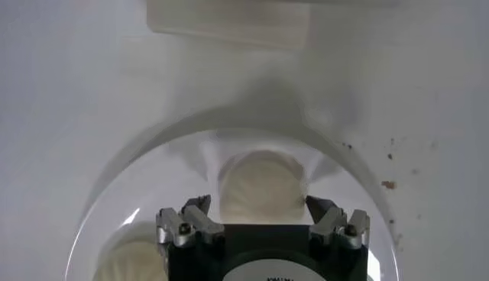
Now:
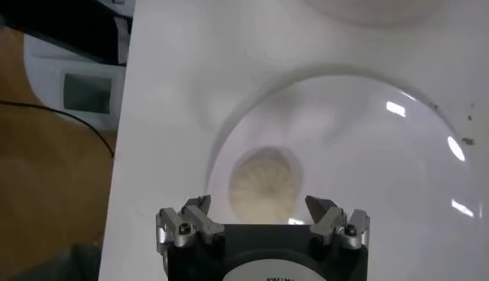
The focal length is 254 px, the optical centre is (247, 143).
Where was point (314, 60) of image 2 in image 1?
[197, 102]
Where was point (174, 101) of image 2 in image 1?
[24, 170]
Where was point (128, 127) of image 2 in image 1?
out of view
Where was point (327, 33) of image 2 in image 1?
[210, 65]
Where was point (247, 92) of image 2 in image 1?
[117, 150]
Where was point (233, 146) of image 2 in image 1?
[94, 230]
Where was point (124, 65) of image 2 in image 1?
hidden
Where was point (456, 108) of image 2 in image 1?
[374, 146]
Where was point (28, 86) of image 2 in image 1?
out of view
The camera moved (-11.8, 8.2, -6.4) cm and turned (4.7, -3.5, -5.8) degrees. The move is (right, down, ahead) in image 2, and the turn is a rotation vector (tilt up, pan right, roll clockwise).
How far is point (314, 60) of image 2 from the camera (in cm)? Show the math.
In image 1: (197, 102)
Lens distortion: small
Corrected for the turn = (197, 102) rotated by (-4.7, 3.5, 5.8) degrees = (217, 119)
Shift in x = 217 − 314 = -97 px
Pixels from centre = 217 − 247 = -30 px
Depth = (focal length × move right − pixels from centre × move ahead) / shift = (254 × (-11.8) − (-30) × (-6.4)) / (-97) = (-2997.2 − 192) / (-97) = -3189.2 / (-97) = 32.9 cm
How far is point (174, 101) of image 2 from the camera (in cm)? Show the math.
In image 1: (24, 170)
Lens distortion: small
Corrected for the turn = (24, 170) rotated by (-4.7, 3.5, 5.8) degrees = (46, 168)
Shift in x = 46 − 174 = -128 px
Pixels from centre = 46 − 247 = -201 px
Depth = (focal length × move right − pixels from centre × move ahead) / shift = (254 × (-11.8) − (-201) × (-6.4)) / (-128) = (-2997.2 − 1286.4) / (-128) = -4283.6 / (-128) = 33.5 cm
